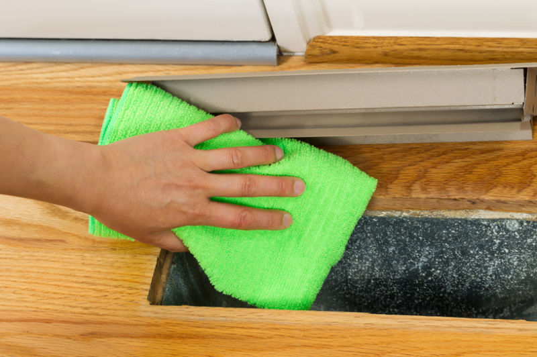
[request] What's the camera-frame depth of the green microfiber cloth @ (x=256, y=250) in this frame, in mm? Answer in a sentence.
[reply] The distance from the camera to the green microfiber cloth @ (x=256, y=250) is 632 mm.
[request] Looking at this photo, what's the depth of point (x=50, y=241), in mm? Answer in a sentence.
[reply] The distance between the lens and point (x=50, y=241) is 643 mm.
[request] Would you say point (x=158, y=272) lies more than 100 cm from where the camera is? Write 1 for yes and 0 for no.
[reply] 0
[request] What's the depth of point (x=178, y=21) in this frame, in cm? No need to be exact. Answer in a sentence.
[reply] Point (x=178, y=21) is at a depth of 65 cm.
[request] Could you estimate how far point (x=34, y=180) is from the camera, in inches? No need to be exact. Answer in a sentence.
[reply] Point (x=34, y=180) is at a depth of 22 in.
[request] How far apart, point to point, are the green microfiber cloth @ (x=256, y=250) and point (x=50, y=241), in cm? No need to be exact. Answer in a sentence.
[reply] As the crow flies, the green microfiber cloth @ (x=256, y=250) to point (x=50, y=241) is 17 cm.
